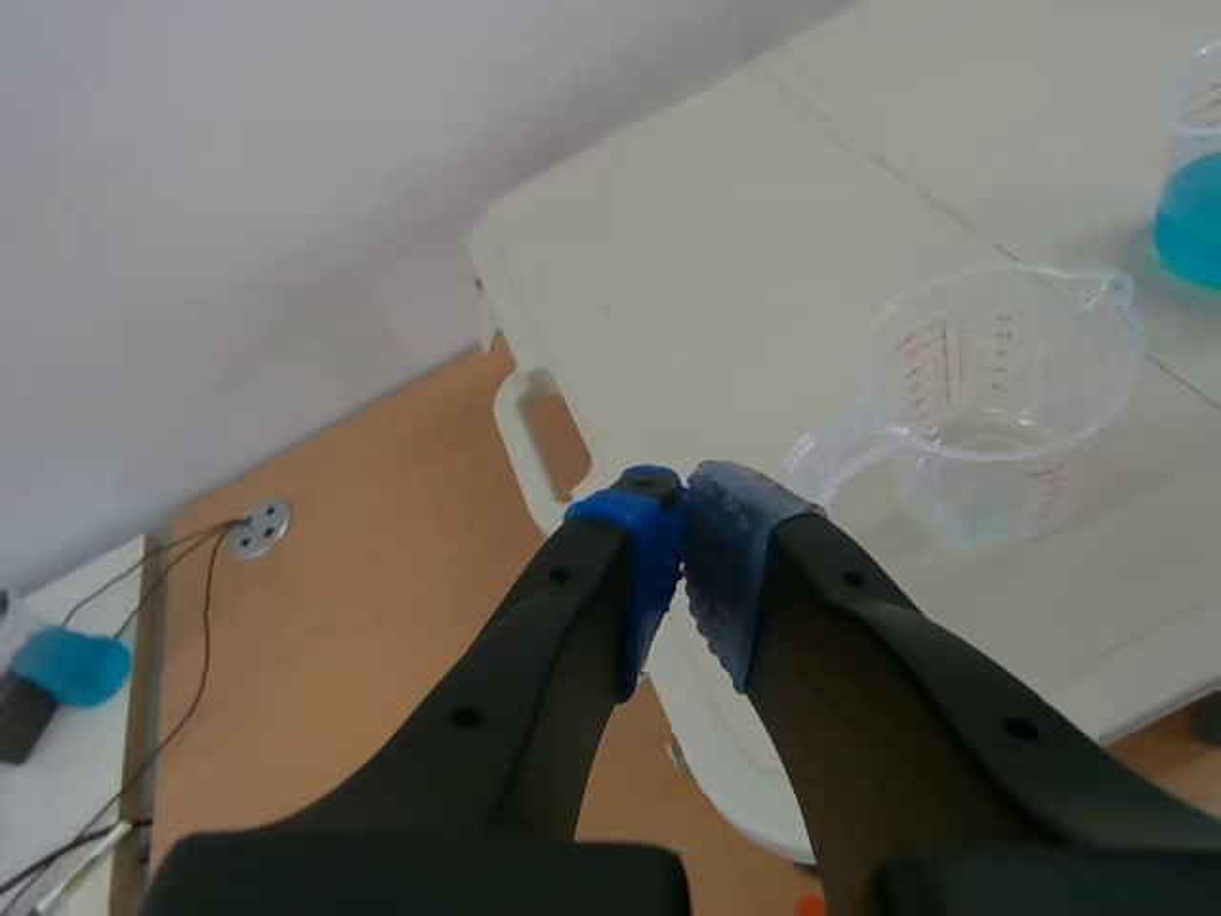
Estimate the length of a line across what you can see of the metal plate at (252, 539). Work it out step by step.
Real size ~ 7.4 cm
Edge pixels: (235, 553), (286, 502)
Size in the image = sqrt((286 - 235)**2 + (553 - 502)**2) = 72 px
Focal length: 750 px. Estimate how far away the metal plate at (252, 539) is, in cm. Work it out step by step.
Depth = focal length * real size / size in the image = 750 * 7.4 / 72 = 77.1 cm
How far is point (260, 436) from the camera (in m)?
0.850
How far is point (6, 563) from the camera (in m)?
0.838
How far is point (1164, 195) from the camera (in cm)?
34.9
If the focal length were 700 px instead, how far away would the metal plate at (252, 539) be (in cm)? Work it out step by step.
Depth = focal length * real size / size in the image = 700 * 7.4 / 72 = 71.9 cm
